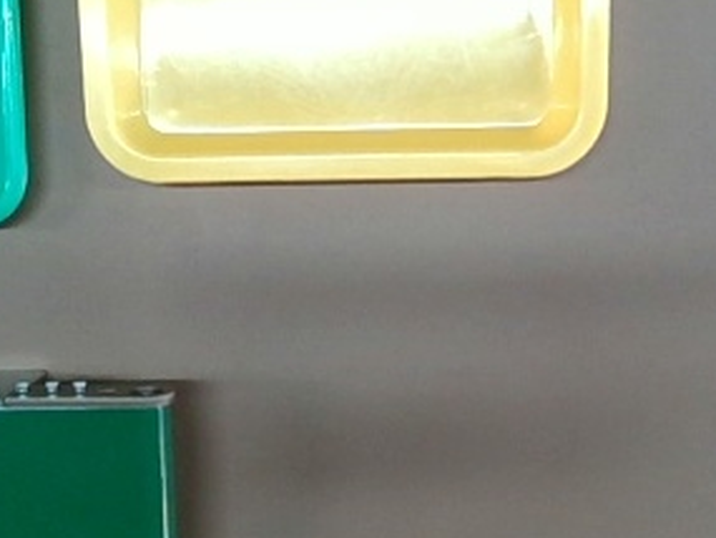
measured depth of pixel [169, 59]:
52.0 cm
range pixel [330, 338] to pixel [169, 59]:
17.3 cm
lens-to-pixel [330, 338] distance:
53.7 cm
